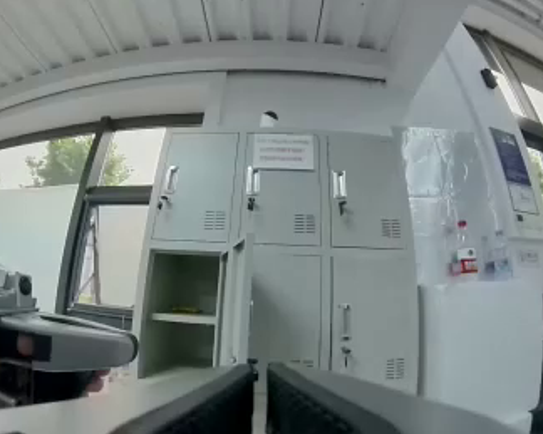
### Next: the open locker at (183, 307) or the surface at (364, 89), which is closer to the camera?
The open locker at (183, 307)

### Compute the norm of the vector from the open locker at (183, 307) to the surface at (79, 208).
3.9 ft

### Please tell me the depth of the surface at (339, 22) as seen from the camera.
4.8 ft

